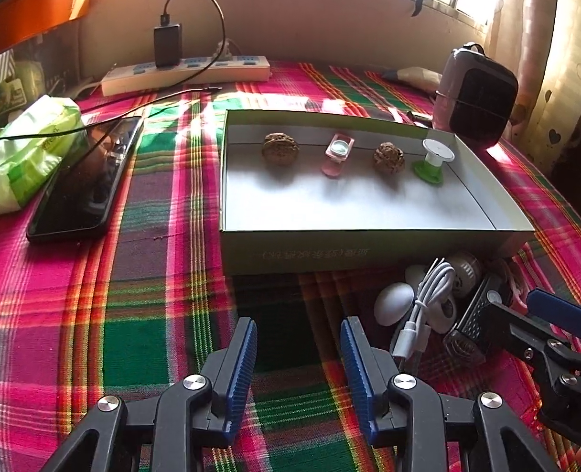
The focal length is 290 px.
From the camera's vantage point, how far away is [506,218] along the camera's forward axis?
0.692ft

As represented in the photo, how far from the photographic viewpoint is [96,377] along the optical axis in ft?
0.36

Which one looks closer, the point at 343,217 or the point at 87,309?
the point at 87,309

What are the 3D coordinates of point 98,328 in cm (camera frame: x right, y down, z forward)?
(-10.4, 4.8, 12.8)

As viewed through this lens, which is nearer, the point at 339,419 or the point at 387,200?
the point at 339,419

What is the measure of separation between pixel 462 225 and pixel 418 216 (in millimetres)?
45

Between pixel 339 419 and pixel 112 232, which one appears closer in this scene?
pixel 339 419

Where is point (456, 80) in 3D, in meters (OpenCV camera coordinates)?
(0.201, -0.195, 0.285)

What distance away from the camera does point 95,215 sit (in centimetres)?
16.9

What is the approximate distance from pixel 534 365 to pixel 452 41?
74.6 centimetres

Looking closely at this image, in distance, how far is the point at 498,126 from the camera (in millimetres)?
310

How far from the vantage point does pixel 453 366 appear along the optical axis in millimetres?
138

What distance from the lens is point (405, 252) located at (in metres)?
0.17

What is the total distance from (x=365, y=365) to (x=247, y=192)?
155mm

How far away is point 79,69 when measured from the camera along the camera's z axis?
15.33 inches

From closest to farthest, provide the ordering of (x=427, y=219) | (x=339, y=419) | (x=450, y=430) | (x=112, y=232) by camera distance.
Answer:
(x=450, y=430)
(x=339, y=419)
(x=112, y=232)
(x=427, y=219)

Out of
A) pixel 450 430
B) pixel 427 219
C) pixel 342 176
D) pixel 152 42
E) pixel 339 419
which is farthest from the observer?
pixel 152 42

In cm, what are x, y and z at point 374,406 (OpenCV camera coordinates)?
(2.3, 4.7, 6.8)

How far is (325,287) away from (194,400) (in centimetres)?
10.8

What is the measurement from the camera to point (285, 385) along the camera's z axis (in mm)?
125

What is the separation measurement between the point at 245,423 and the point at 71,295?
124mm

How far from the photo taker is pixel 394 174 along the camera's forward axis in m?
0.25

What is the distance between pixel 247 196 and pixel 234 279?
0.07 m
